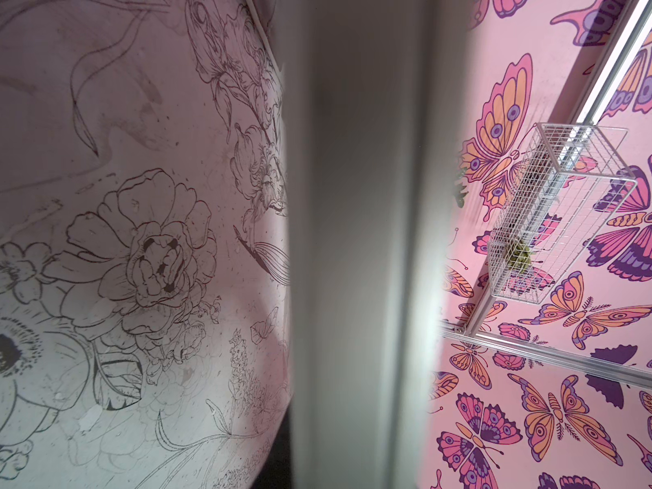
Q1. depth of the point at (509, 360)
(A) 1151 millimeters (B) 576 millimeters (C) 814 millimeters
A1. C

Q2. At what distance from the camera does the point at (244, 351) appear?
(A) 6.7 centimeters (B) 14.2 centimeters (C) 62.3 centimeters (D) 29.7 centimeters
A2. D

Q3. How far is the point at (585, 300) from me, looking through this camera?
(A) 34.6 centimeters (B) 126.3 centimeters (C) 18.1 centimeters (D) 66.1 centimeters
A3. D

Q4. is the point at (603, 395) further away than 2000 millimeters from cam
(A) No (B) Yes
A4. A

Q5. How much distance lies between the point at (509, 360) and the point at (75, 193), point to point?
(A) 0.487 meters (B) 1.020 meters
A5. B

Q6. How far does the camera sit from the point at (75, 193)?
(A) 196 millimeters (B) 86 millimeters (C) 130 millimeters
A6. C

